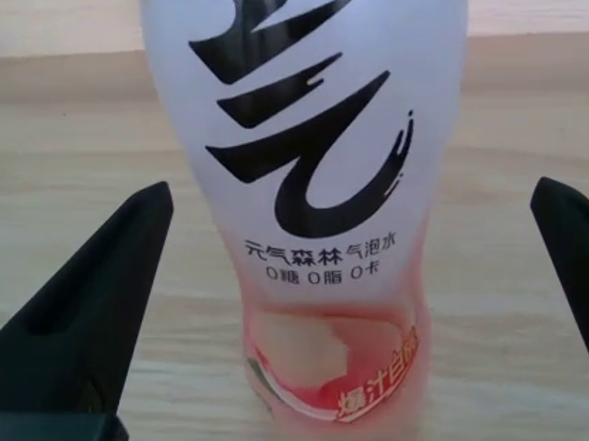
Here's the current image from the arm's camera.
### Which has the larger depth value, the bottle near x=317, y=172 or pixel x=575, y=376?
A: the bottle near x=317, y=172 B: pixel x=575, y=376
B: pixel x=575, y=376

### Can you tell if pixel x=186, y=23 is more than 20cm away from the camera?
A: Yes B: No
B: No

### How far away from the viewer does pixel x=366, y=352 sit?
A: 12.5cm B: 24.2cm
A: 12.5cm

